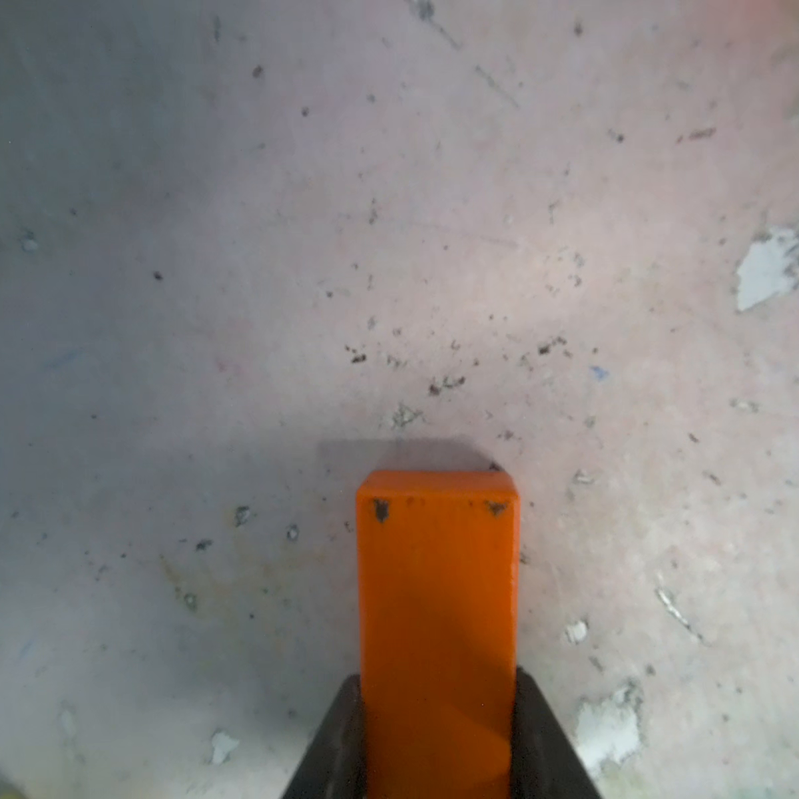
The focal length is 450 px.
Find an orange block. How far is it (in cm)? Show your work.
Pixel: (435, 520)
Edge pixels: (361, 635), (516, 635)
Span in the image = 516 - 361 = 155 px
True span ≈ 2.7 cm
Depth = focal length × true span / span in the image = 450 × 2.7 / 155 = 7.8 cm
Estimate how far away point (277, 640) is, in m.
0.10
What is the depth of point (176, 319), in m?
0.09
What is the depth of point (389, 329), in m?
0.08
